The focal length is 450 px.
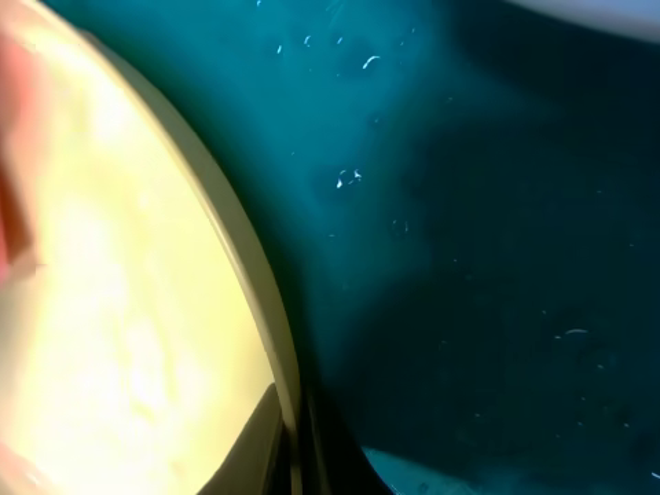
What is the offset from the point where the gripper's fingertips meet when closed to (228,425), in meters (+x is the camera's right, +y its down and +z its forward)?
(-0.016, 0.007, 0.008)

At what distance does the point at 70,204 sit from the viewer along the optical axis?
0.340 feet

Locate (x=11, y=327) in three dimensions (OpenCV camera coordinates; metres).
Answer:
(-0.094, 0.024, 0.124)

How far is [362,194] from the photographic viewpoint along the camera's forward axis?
0.084m

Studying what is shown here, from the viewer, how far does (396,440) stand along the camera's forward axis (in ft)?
0.304

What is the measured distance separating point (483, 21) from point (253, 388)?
82mm

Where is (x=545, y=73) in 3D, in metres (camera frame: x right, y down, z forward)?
(0.032, -0.026, 0.069)

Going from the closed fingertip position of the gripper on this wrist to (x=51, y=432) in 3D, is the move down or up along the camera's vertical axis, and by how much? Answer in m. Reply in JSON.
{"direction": "down", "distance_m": 0.022}

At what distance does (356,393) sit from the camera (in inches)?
3.68

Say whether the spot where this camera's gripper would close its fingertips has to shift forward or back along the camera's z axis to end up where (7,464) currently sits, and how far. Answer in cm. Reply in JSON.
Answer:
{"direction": "forward", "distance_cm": 4.5}

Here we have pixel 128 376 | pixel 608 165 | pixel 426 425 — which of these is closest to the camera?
pixel 608 165

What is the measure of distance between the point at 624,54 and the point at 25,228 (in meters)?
0.133

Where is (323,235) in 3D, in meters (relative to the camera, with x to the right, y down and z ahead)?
(-0.001, -0.002, 0.089)

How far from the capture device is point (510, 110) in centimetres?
7.2

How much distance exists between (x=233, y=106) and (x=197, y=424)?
7.5 cm

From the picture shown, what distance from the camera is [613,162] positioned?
69 mm

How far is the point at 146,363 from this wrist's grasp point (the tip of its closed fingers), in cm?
4.1

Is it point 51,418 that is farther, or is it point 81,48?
point 51,418

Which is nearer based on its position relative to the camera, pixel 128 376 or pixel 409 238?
pixel 409 238

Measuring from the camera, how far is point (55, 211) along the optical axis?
0.106 m

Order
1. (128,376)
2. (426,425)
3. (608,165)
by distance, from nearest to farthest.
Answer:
(608,165) < (426,425) < (128,376)

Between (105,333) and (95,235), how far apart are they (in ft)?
0.085

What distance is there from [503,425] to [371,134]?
0.058 m

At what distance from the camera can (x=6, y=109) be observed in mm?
104

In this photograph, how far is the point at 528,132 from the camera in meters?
0.072

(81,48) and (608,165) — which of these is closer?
(608,165)
